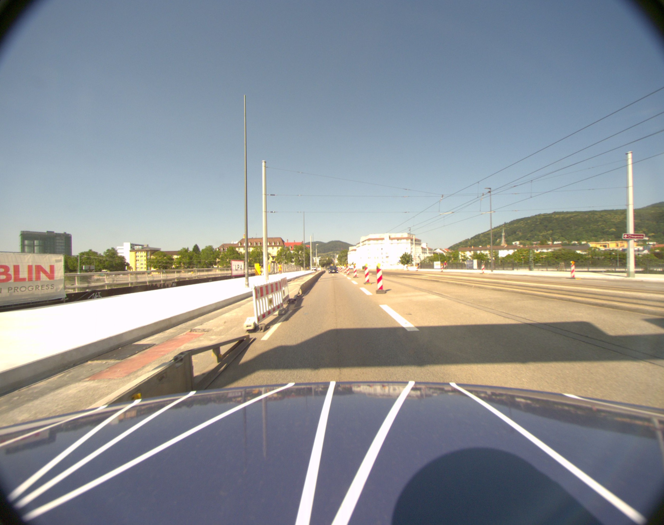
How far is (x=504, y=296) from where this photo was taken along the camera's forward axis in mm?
9385

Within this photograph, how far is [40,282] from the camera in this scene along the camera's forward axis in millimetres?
8446

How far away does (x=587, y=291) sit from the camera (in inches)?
379

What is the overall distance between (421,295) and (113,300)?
546 inches

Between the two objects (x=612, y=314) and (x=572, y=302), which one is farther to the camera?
(x=572, y=302)

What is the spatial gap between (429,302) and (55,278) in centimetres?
1442

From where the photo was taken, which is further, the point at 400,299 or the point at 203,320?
the point at 400,299

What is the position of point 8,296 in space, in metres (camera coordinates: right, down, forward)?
(-10.61, 1.02, 7.62)

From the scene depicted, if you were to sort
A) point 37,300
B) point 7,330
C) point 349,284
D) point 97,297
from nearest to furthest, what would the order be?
1. point 7,330
2. point 37,300
3. point 97,297
4. point 349,284

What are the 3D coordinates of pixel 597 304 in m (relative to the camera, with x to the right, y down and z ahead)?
(8.01, 1.19, 7.08)

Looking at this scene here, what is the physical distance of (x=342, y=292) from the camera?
1294 centimetres

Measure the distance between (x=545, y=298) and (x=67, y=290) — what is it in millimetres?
18169

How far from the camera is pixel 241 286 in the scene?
1641 cm

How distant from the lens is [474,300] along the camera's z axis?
922 cm

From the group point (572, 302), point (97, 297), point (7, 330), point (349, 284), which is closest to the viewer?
point (7, 330)

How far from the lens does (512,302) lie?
8207 mm

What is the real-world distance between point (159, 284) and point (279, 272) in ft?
69.8

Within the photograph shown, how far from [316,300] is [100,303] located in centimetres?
871

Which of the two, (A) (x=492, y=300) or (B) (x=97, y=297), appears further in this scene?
(B) (x=97, y=297)

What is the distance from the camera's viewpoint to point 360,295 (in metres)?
11.7

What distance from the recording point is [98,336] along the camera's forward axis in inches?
206

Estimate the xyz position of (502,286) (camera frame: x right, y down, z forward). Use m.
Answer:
(8.76, 1.12, 12.05)

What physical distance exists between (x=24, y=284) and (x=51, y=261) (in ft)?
3.66
